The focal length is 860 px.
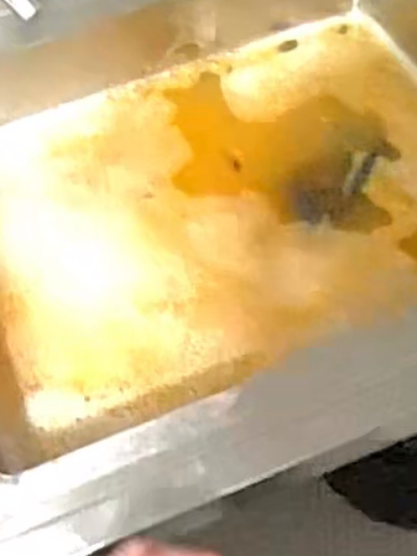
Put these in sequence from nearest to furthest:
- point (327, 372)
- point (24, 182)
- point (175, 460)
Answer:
point (175, 460) < point (327, 372) < point (24, 182)

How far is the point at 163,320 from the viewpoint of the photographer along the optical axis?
2.462 feet

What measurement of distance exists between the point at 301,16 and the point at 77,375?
18.34 inches

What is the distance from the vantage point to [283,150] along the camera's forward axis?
2.760ft

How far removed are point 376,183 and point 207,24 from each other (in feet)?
0.820

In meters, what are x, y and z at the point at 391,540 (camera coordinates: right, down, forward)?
(0.295, 0.422, 1.388)

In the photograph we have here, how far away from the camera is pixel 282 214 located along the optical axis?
0.803 m

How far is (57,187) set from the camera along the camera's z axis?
85.3cm

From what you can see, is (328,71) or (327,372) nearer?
(327,372)

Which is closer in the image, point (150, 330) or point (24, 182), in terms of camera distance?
point (150, 330)

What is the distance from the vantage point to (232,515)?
4.454 ft

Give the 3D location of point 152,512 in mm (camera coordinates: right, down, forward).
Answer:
(-36, 153, 566)

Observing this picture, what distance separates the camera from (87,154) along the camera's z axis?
87.6 centimetres

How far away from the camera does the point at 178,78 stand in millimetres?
922

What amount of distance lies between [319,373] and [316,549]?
2.526 ft

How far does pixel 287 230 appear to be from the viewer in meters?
0.793

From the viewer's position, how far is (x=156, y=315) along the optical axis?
29.71 inches

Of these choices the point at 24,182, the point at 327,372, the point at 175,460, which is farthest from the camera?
the point at 24,182

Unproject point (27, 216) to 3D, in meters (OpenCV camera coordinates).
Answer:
(-0.175, -0.060, 0.834)

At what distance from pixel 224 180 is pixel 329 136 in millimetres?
114

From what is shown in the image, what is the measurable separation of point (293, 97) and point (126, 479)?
0.467 metres

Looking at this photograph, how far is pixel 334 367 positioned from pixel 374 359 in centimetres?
3.4
